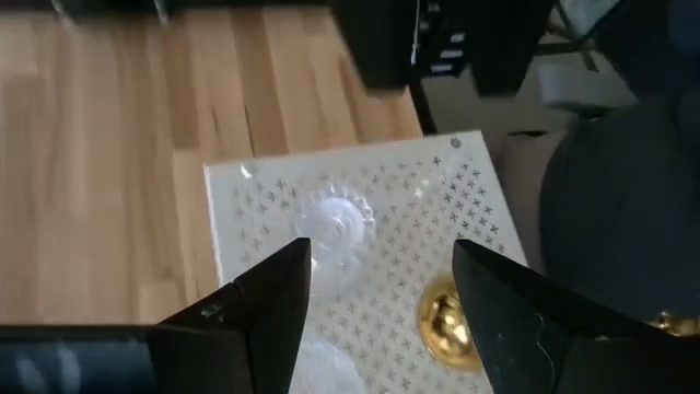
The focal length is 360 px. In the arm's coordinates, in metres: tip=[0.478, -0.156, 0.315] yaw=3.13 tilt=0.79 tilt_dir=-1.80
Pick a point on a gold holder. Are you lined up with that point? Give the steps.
Gold holder: at (443, 327)
Going straight down, the gripper lands at: (321, 314)
Offset right in the picture ≈ 0.082 m
Offset up in the picture ≈ -0.008 m
Picture right, in the arm's axes = (cos(yaw), sin(yaw)) = (cos(3.13), sin(3.13)) = (-1.000, 0.012)
Picture up, in the arm's axes = (-sin(yaw), cos(yaw)) = (-0.012, -1.000)
Move = offset right × picture right + offset up × picture up = 0.082 × (-1.000, 0.012) + (-0.008) × (-0.012, -1.000) = (-0.082, 0.009) m
Target = tip + move = (0.478, -0.156) + (-0.082, 0.009) = (0.396, -0.147) m
Length of the move = √((-0.082)² + 0.009²) = 0.082 m
Lined up (within 0.02 m)? 0.082 ≥ 0.02, so no
